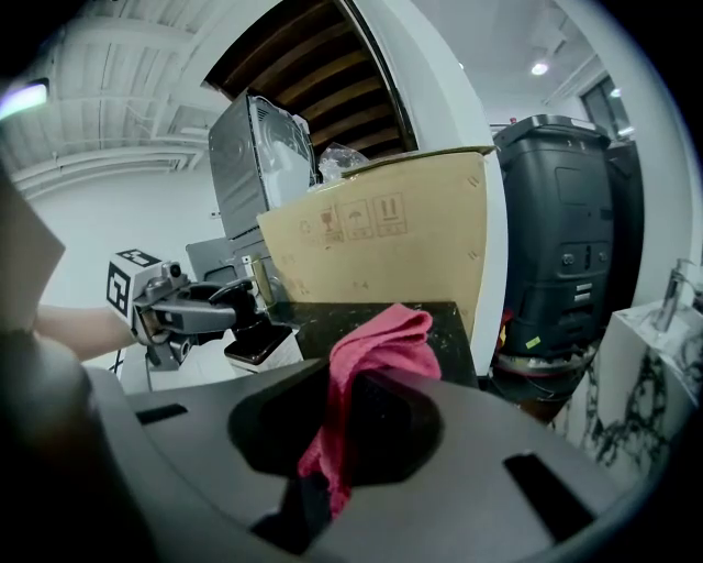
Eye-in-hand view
<question>Please determine how far apart the point at column 477, row 363 and the point at column 466, row 212 are. In inches, please.</question>
<answer>Somewhere around 23.3 in.</answer>
<question>Please report the distance between the lens and the point at column 207, row 311. In inches, please.</question>
<answer>Looks like 5.5 in.</answer>
<question>distance camera the point at column 477, row 363
In inches, please.</question>
<answer>19.2 in, roughly.</answer>
<question>Kindly provide the distance between the point at column 297, row 263 and the point at column 276, row 375. In inches, please.</question>
<answer>My estimate is 14.3 in.</answer>
<question>What's nearer the camera in this picture, the point at column 466, row 212 or the point at column 297, row 263?</question>
<answer>Pretty sure it's the point at column 466, row 212.</answer>
